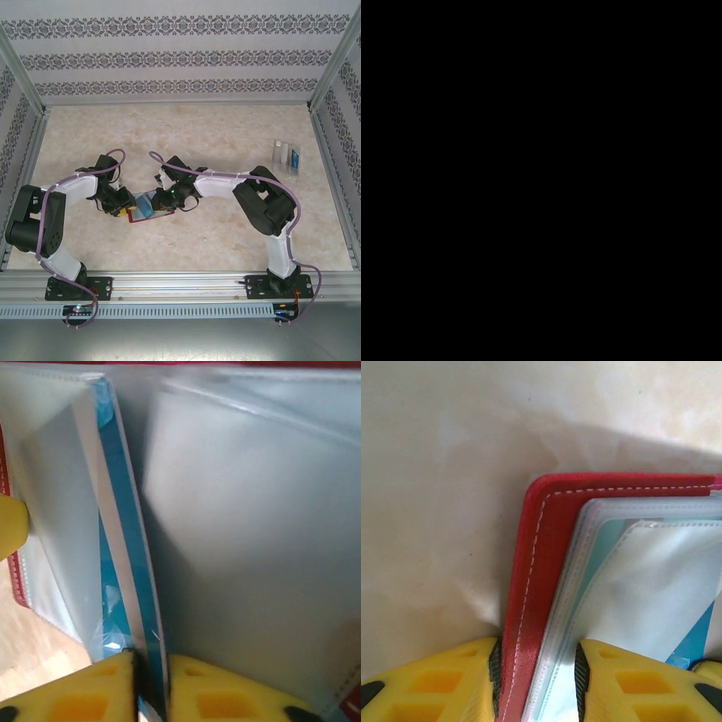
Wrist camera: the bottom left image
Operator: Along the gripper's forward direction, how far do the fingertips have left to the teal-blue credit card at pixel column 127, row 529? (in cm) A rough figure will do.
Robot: 1
